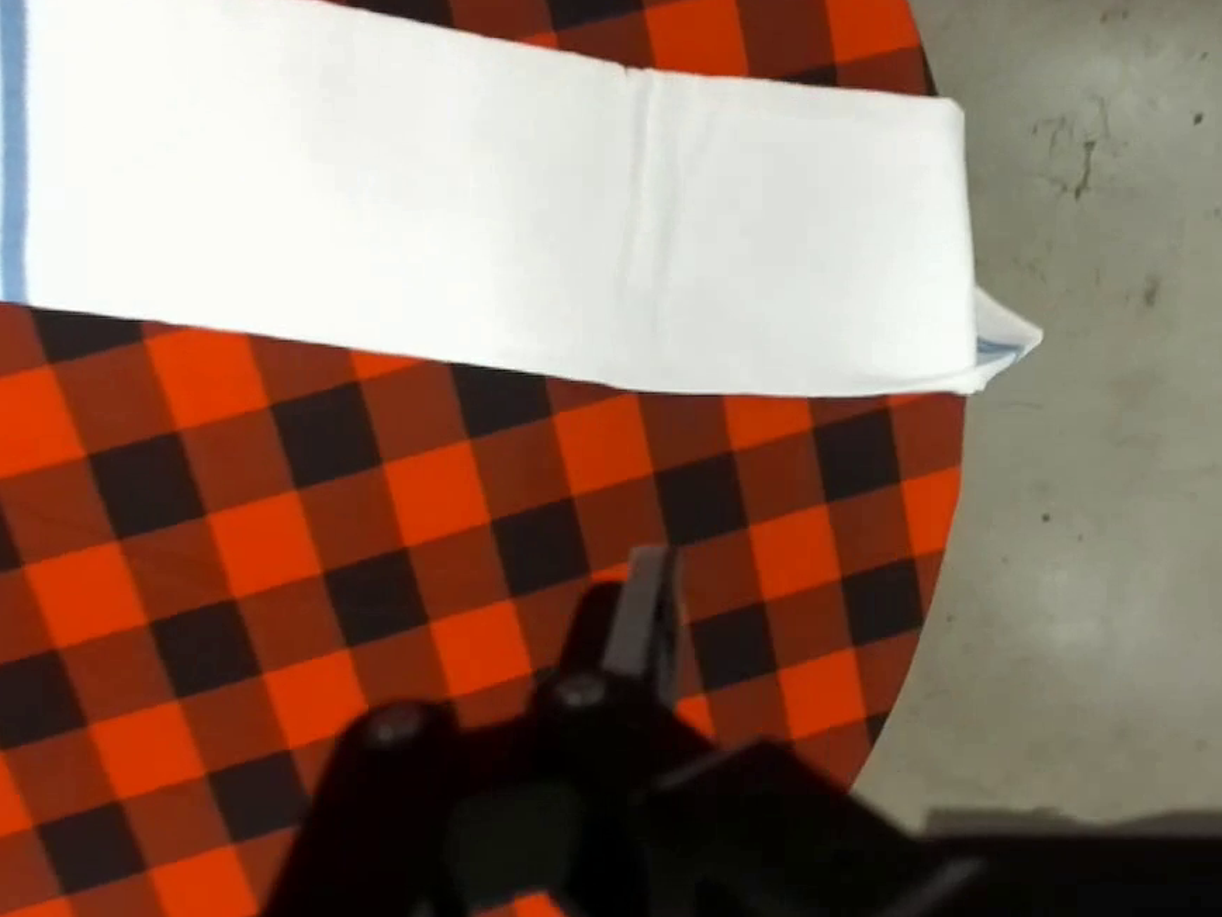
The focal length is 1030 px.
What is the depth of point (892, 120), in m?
0.465
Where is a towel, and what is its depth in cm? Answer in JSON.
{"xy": [452, 201], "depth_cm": 44.4}
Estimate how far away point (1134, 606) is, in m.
1.392
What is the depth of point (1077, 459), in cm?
132.6
